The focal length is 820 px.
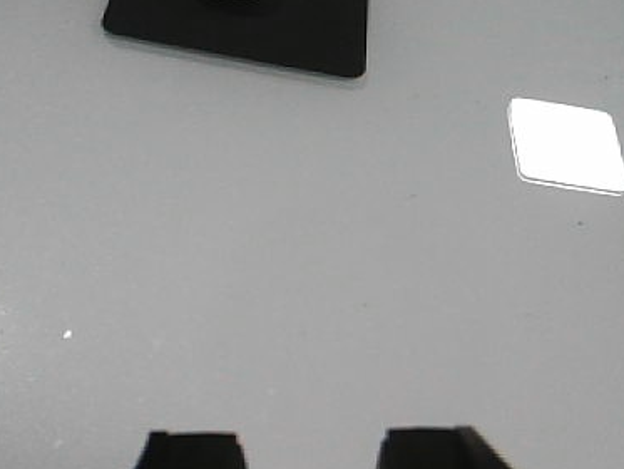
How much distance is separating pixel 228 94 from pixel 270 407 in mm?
206

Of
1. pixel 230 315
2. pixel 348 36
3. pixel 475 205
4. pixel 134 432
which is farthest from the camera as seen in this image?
pixel 348 36

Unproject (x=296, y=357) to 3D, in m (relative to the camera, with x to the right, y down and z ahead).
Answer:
(-0.007, 0.058, 0.385)

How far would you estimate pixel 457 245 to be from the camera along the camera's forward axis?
0.449m

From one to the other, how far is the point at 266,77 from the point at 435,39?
0.421ft

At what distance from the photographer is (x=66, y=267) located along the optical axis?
0.393 meters

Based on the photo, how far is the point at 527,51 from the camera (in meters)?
0.572

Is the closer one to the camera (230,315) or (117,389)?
(117,389)

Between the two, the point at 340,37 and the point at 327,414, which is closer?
the point at 327,414

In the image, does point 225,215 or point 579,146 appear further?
point 579,146

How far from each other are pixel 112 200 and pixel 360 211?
0.433 feet

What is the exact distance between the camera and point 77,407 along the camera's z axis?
1.147 ft

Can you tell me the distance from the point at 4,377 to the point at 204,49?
245mm

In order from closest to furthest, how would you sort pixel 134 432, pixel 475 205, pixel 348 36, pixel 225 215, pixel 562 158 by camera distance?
pixel 134 432
pixel 225 215
pixel 475 205
pixel 562 158
pixel 348 36

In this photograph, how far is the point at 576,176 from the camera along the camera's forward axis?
1.640ft

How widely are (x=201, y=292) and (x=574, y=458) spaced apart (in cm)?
19.1

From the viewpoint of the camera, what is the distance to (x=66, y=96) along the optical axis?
0.465 m

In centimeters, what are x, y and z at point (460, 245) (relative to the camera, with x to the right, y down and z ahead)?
(8.1, 0.6, 44.9)

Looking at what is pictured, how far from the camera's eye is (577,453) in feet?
1.250

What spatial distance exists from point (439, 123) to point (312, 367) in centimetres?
19.7

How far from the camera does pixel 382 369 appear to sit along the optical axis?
39.0 cm

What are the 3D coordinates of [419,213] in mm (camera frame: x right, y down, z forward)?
(59, -11, 458)

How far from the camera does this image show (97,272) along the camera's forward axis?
395 millimetres
